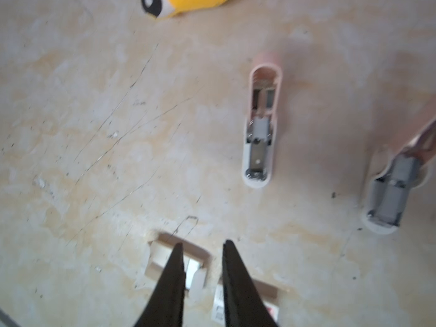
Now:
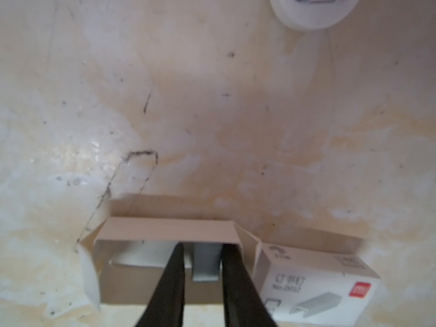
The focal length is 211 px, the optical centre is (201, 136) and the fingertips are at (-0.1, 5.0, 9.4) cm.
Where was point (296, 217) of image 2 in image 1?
[254, 270]
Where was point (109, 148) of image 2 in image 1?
[182, 213]
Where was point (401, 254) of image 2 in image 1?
[322, 323]
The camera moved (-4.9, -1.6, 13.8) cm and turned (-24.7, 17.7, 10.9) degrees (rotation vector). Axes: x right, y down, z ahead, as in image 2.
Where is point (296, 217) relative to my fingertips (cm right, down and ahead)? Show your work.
In image 1: (254, 270)
Lens distortion: small
Corrected for the turn = (254, 270) rotated by (24.7, -17.7, -10.9) degrees = (197, 158)
Disparity in x = 197 - 296 = -99 px
Pixels from centre = 197 - 201 = -4 px
Depth = (focal length * move right - pixels from centre * move ahead) / disparity = (211 * (-4.9) - (-4) * 13.8) / (-99) = (-1033.9 - (-55.2)) / (-99) = -978.7 / (-99) = 9.9 cm
Right of the camera ~ 4.4 cm
Down from the camera ~ 3.5 cm
From the fingertips = (right, down, depth) - fingertips = (4.4, 3.5, 9.9) - (-0.1, 5.0, 9.4) = (4.5, -1.5, 0.5) cm
Would the fingertips close on that exact spot? maybe
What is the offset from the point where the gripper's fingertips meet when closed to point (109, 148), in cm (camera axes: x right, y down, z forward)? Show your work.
In image 1: (182, 213)
Lens distortion: small, but non-square pixels can throw off triangulation
Depth by eye ~ 7.9 cm
Right of the camera = (x - centre x) * depth / focal length = (109 - 201) * 7.9 / 211 = -3.4 cm
Down from the camera = (y - centre y) * depth / focal length = (148 - 136) * 7.9 / 211 = 0.4 cm
From the fingertips = (right, down, depth) - fingertips = (-3.4, 0.4, 7.9) - (-0.1, 5.0, 9.4) = (-3.3, -4.6, -1.5) cm
Would the fingertips close on that exact spot? no
